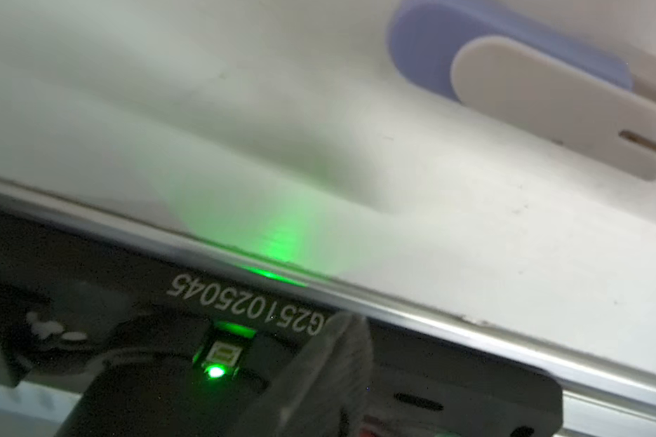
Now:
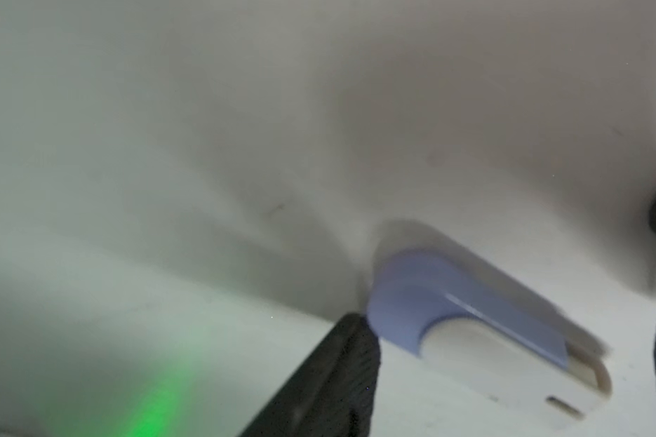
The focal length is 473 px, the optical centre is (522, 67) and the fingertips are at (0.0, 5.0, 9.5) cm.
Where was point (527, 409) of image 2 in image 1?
[602, 154]
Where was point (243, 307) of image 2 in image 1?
[302, 71]
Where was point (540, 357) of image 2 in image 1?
[598, 79]
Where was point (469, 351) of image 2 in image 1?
[509, 80]
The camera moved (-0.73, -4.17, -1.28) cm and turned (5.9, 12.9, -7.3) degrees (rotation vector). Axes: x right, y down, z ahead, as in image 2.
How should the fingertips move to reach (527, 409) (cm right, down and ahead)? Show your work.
In image 1: (602, 154)
Lens distortion: small
Without the rotation = (602, 154) rotated by (-5.9, -12.9, 7.3) degrees = (481, 207)
Disparity in y = 207 - 409 = -202 px
Pixels from centre = 207 - 67 = 140 px
Depth = (focal length · move down - pixels from centre · move ahead) / disparity = (473 · (-4.17) - 140 · (-1.28)) / (-202) = (-1972.41 - (-179.2)) / (-202) = -1793.21 / (-202) = 8.9 cm
Right of the camera ≈ 0.1 cm
Down from the camera ≈ 6.0 cm
From the fingertips = (right, down, depth) - fingertips = (0.1, 6.0, 8.9) - (0.0, 5.0, 9.5) = (0.1, 1.0, -0.6) cm
If I closed now, would that point be between the fingertips? yes
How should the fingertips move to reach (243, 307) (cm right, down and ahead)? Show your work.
In image 1: (302, 71)
Lens distortion: small
Without the rotation = (302, 71) rotated by (-5.9, -12.9, 7.3) degrees = (152, 84)
Disparity in y = 84 - 307 = -223 px
Pixels from centre = 84 - 67 = 17 px
Depth = (focal length · move down - pixels from centre · move ahead) / disparity = (473 · (-4.17) - 17 · (-1.28)) / (-223) = (-1972.41 - (-21.76)) / (-223) = -1950.65 / (-223) = 8.7 cm
Right of the camera ≈ -5.2 cm
Down from the camera ≈ 4.2 cm
From the fingertips = (right, down, depth) - fingertips = (-5.2, 4.2, 8.7) - (0.0, 5.0, 9.5) = (-5.2, -0.8, -0.8) cm
If I closed now, would that point be between the fingertips? no
